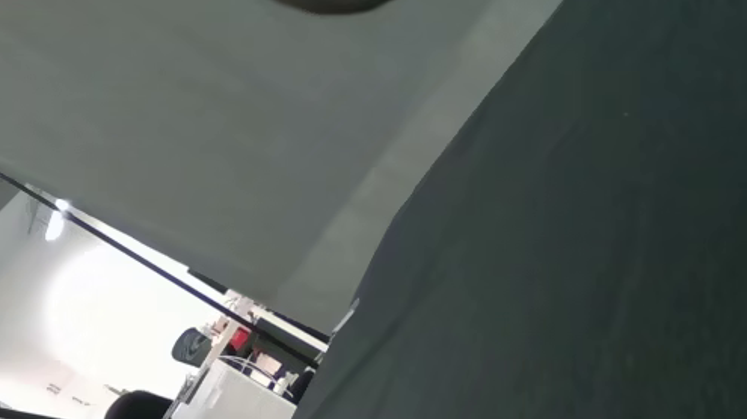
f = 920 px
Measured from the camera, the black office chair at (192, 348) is 654.6 centimeters away.
